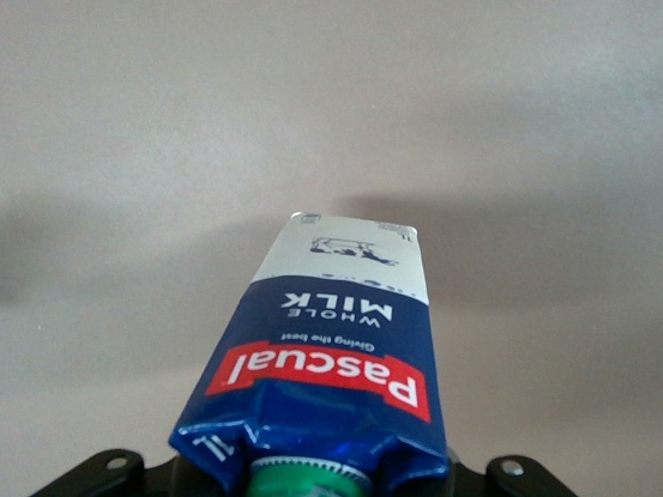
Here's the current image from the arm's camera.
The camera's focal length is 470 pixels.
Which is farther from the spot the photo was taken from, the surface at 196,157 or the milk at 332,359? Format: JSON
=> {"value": "surface at 196,157"}
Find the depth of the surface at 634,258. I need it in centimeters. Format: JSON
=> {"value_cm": 33.8}
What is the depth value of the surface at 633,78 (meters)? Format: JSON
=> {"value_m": 0.312}
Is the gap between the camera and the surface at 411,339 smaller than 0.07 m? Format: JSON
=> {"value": false}
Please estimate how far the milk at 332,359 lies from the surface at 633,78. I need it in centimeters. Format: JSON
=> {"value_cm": 32.4}
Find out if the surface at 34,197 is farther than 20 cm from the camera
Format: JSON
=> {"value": true}
